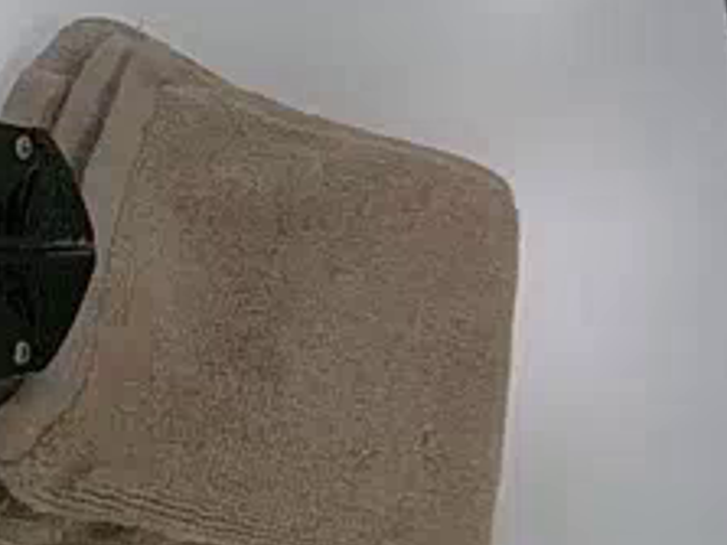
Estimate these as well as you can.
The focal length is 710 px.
1. What distance is the towel at (x=314, y=331) from the camera at?
24.8 cm
2. What's the camera depth reading for the spot at pixel (x=552, y=399)?
31.9 cm
3. At what distance from the camera does the spot at pixel (x=689, y=451) appear?
34.1 cm
4. From the camera, how far is the spot at pixel (x=555, y=432)?
31.2 cm
